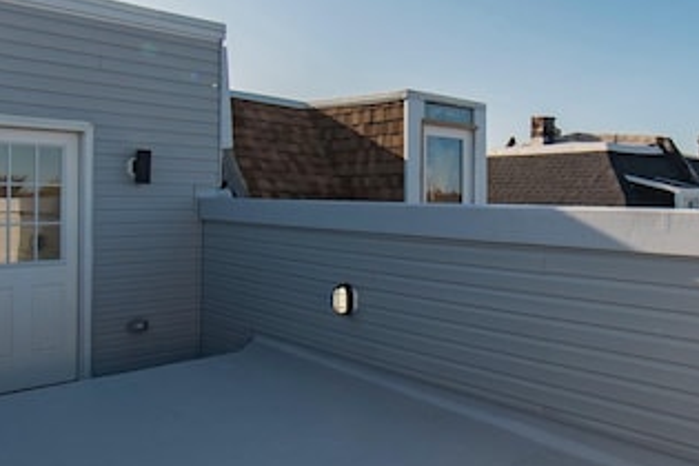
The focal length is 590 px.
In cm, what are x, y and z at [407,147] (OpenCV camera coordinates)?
(75, -108, 732)

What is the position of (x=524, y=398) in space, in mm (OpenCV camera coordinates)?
(994, 921, 3289)

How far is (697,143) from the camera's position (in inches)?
817

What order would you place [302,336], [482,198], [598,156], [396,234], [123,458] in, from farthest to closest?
[598,156], [482,198], [302,336], [396,234], [123,458]

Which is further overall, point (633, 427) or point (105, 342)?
point (105, 342)

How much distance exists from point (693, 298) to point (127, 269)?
15.4 feet

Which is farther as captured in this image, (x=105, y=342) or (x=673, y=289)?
(x=105, y=342)

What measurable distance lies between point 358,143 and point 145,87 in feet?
9.98

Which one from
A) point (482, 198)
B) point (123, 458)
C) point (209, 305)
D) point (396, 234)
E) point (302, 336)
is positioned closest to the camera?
point (123, 458)

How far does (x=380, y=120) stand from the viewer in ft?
25.0

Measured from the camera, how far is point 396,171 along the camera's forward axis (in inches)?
292

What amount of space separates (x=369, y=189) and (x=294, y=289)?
9.94ft

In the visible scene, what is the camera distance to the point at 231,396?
13.3ft

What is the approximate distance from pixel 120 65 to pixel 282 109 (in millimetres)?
2917

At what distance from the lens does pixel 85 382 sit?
4493mm

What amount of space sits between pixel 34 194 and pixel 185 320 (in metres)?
1.76

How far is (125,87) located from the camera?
551 cm

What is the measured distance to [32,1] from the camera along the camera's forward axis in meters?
4.99

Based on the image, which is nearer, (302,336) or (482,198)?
(302,336)

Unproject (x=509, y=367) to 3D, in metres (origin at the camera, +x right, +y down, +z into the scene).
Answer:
(0.93, 0.76, 3.36)

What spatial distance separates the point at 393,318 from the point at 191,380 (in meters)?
1.55

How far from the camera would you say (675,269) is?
2.59m

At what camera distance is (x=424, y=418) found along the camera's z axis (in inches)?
137
